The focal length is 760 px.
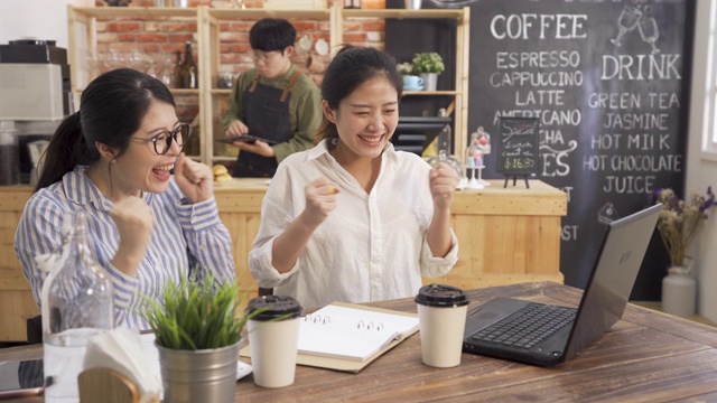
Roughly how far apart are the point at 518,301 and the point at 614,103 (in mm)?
3697

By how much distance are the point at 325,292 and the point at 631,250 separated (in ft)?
3.04

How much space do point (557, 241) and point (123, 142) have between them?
264 cm

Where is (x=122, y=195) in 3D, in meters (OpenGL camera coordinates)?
(-0.61, 0.02, -1.98)

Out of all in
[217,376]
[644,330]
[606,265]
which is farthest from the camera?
[644,330]

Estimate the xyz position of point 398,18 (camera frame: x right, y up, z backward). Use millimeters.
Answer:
(270, 1245, -5160)

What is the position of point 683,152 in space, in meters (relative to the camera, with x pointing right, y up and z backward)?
(2.23, 0.33, -5.20)

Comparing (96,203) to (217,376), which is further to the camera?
(96,203)

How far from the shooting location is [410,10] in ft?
16.0

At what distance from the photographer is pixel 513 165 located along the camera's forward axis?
4.16m

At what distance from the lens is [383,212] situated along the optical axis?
2211 mm

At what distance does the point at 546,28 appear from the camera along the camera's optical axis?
514cm

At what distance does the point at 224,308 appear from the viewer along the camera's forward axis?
43.8 inches

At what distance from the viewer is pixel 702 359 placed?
1492mm

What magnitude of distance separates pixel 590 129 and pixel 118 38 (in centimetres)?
335

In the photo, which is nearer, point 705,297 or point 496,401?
point 496,401

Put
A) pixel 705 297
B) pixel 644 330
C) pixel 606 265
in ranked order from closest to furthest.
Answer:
pixel 606 265
pixel 644 330
pixel 705 297

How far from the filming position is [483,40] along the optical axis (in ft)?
17.0

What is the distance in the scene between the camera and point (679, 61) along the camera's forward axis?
5.12 m

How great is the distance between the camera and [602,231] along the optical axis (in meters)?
5.25

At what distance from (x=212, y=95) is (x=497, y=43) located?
1.98 meters

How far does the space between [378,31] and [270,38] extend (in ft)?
3.55

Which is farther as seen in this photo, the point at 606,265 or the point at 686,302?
the point at 686,302
